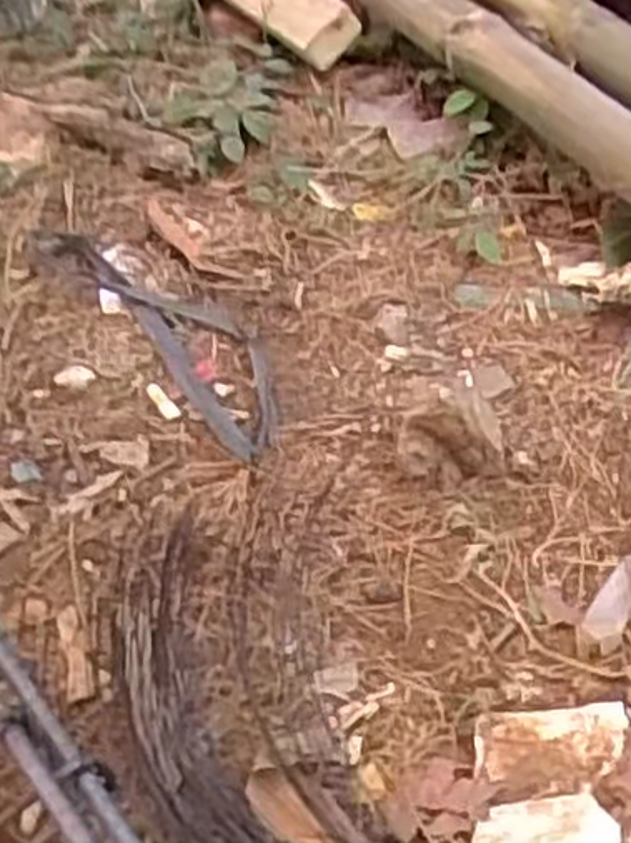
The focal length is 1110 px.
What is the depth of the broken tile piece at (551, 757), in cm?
64.3
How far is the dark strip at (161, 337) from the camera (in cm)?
85.4
